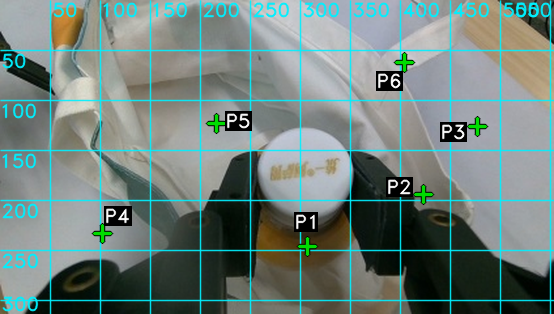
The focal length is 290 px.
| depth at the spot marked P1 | 3.7 inches |
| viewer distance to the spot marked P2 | 6.8 inches |
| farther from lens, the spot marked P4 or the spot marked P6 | the spot marked P4 |
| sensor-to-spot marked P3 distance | 10.6 inches |
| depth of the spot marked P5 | 10.8 inches |
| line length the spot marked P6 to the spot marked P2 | 3.7 inches |
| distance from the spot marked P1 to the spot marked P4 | 8.9 inches |
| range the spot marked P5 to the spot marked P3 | 9.9 inches |
